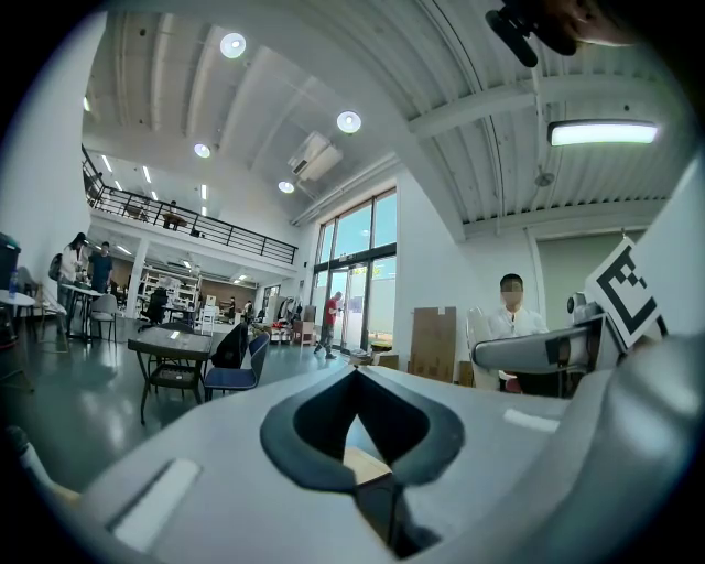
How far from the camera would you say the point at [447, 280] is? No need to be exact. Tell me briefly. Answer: Estimated at 2.4 meters.
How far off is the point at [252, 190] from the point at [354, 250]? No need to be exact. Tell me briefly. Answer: Just about 4.3 meters.
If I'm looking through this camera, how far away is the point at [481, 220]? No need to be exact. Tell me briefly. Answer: Estimated at 2.1 meters.
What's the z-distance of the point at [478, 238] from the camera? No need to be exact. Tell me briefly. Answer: Estimated at 2.2 meters.
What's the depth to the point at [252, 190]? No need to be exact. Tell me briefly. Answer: About 4.9 meters.
